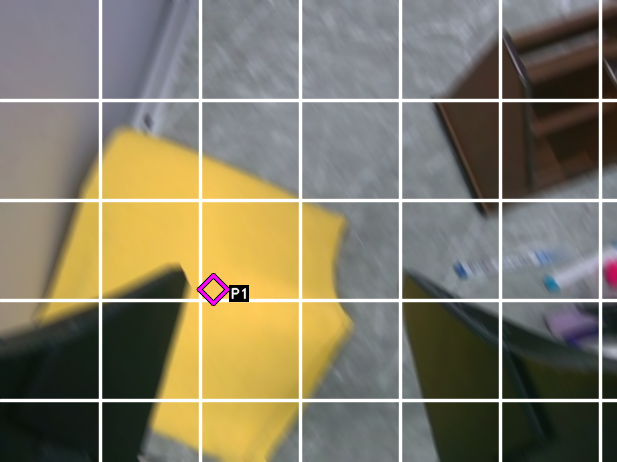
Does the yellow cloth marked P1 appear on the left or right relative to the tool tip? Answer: Left.
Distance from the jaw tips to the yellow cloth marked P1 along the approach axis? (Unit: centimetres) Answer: 11.2 cm.
